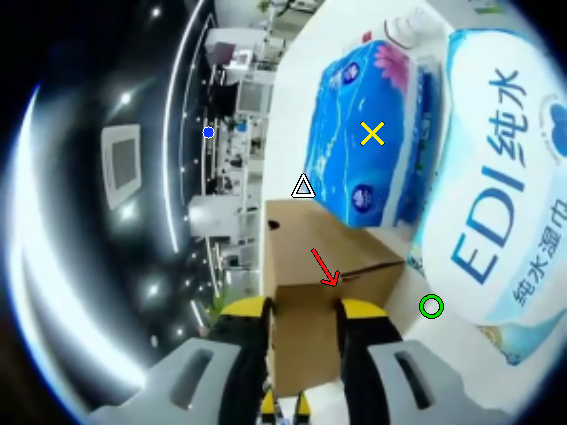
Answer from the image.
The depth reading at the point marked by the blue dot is 508.2 centimeters.
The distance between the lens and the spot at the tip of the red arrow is 10.7 centimeters.
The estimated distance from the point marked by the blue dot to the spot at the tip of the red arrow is 635.2 centimeters.
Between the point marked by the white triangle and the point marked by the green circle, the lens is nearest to the point marked by the green circle.
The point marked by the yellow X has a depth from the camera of 10.1 centimeters.
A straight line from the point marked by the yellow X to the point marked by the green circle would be 13.3 centimeters long.
